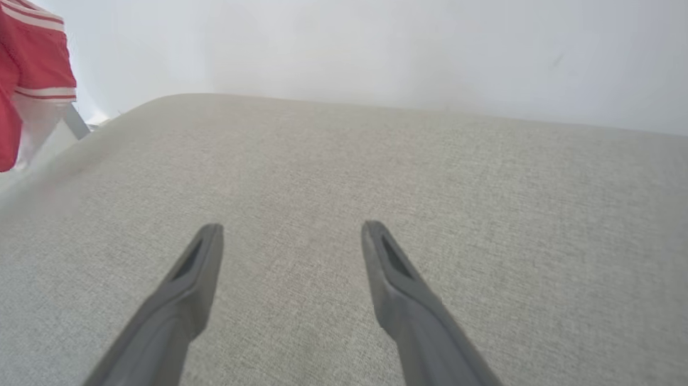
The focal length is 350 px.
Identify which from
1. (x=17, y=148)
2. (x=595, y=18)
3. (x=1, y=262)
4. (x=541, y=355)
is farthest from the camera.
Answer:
(x=595, y=18)

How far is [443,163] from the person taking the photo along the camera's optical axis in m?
0.284

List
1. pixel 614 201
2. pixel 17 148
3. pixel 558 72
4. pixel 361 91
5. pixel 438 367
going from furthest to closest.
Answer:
pixel 361 91 → pixel 558 72 → pixel 17 148 → pixel 614 201 → pixel 438 367

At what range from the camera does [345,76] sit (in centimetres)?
57.5

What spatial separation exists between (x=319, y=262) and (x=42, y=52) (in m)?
0.376

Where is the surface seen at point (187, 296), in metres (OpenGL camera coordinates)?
(-0.037, -0.024, -0.077)

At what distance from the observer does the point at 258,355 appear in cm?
17.6

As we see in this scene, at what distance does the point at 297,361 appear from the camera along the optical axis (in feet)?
0.559

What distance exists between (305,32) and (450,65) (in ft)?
0.744

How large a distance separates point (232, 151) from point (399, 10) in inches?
11.93

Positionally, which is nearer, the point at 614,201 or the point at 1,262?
the point at 614,201

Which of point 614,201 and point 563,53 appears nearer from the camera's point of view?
point 614,201

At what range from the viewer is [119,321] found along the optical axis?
20.6 centimetres

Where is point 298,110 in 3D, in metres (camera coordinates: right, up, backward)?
(-0.053, 0.096, -0.407)

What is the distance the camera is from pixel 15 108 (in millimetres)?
317

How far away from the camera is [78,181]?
36.1 cm

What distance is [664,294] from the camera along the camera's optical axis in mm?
175

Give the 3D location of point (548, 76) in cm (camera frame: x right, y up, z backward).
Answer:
(24.5, 13.9, -45.4)

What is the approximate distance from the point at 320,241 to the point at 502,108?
38.2 centimetres

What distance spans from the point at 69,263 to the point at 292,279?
0.200m

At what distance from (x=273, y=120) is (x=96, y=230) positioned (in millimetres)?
210

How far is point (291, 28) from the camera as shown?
56.8cm

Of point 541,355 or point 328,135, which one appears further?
point 328,135
